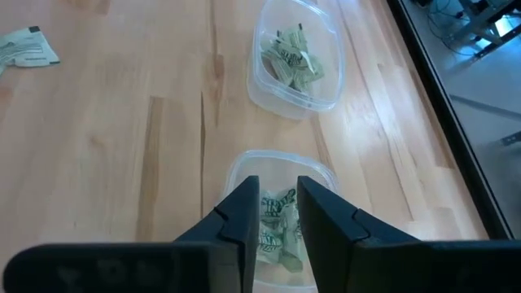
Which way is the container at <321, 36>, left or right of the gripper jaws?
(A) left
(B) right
(B)
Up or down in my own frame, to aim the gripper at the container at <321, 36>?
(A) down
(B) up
(B)
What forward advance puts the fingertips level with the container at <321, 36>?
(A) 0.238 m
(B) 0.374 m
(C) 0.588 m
(A)
